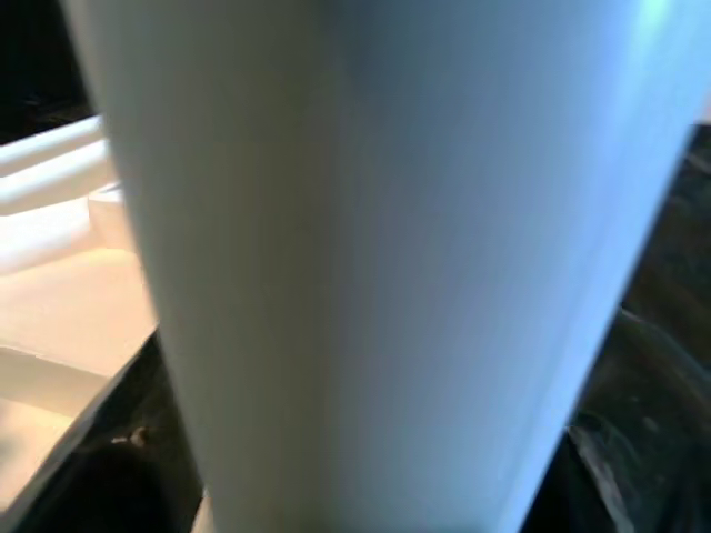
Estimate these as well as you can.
Question: Which one is more distant from the lens: point (429, 146) or point (241, 252)?
Answer: Point (241, 252)

Question: Point (230, 231) — depth, in mm?
Answer: About 88 millimeters

Question: How far does the camera sit from point (259, 96), in mm?
Answer: About 76 millimeters

Question: Give the depth of point (313, 42) relative to the camera. Measure in mm.
Answer: About 71 millimeters

Question: Estimate depth: point (258, 221). Measure in mm.
Answer: About 83 millimeters

Question: is point (408, 79) closer than 40 millimeters to the camera
(yes/no)
Answer: No

Question: How long would a straight line from point (258, 221) to point (241, 252) be, in mm?
Answer: About 8 millimeters

